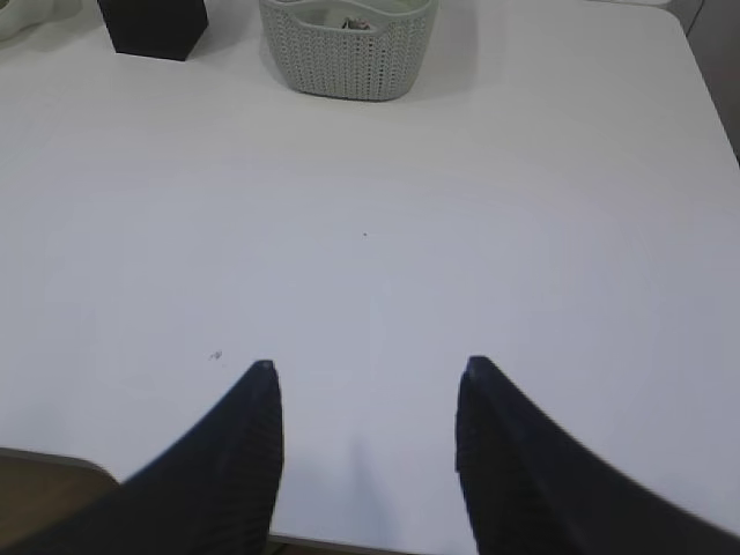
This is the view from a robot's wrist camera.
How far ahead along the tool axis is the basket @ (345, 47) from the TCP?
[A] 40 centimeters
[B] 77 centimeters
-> [A] 40 centimeters
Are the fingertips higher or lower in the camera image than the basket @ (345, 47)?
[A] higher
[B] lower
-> [B] lower
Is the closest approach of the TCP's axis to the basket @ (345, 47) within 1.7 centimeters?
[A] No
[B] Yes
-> [A] No
